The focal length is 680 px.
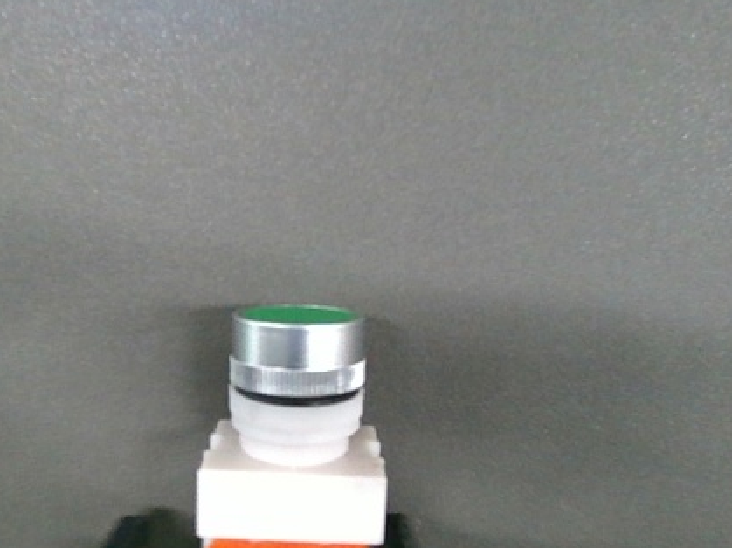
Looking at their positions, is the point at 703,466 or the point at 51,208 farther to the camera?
the point at 703,466

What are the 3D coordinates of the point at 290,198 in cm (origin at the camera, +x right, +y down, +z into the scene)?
(-1.7, -1.6, 14.9)

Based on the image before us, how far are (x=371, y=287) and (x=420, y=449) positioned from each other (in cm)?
4.1

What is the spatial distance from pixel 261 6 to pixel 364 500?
0.338ft

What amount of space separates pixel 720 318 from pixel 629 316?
0.069ft

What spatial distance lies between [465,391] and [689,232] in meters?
0.060

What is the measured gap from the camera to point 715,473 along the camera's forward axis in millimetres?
166

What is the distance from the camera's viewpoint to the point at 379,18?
0.146 m

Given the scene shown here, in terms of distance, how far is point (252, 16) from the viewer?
143 millimetres

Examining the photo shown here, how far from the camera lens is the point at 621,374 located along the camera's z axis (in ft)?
0.526

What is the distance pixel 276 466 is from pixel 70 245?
6.8cm

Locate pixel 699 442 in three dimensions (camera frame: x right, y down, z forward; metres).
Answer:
(0.079, 0.040, 0.164)

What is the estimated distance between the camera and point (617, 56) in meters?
0.151

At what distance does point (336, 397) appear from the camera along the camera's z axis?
131 millimetres

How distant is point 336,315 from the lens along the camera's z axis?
14.4 cm

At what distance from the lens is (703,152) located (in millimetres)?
155

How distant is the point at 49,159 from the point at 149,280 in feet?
0.110

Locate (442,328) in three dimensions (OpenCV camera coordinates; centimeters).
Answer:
(1.7, 1.3, 15.6)

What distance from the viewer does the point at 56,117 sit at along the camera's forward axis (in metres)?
0.143

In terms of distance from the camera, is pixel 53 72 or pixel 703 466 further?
pixel 703 466

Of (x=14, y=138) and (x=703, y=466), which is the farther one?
(x=703, y=466)
